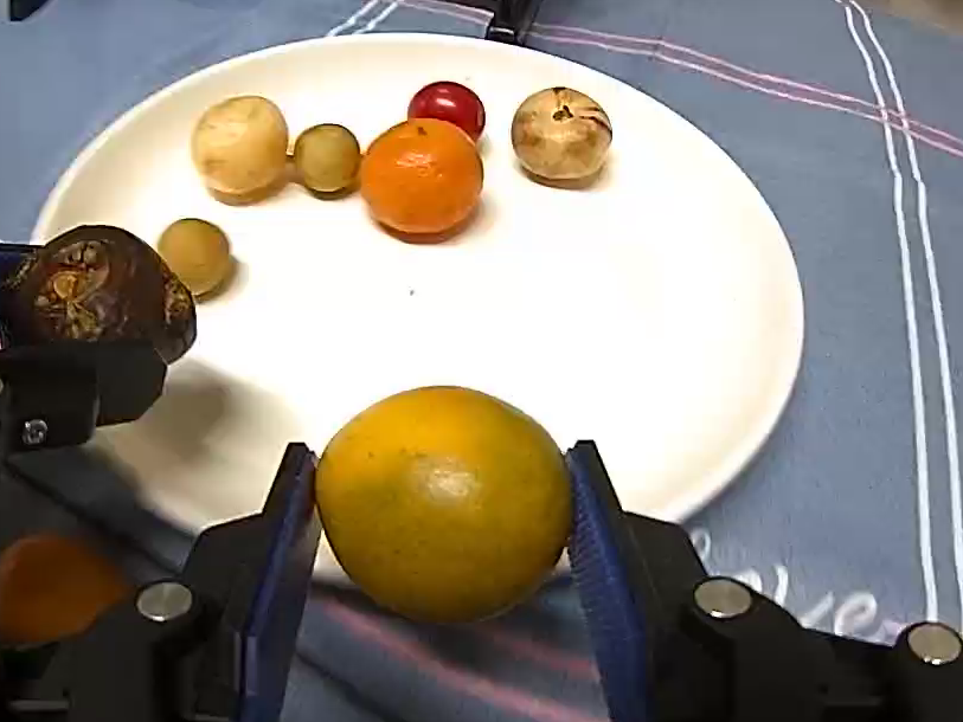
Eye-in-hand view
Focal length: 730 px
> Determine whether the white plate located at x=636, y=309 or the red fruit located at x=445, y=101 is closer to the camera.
the white plate
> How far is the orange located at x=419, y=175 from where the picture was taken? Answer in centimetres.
about 24.7 cm
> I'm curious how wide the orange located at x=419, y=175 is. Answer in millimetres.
about 43 mm
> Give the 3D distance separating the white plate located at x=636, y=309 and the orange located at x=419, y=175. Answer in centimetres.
about 8.7 cm
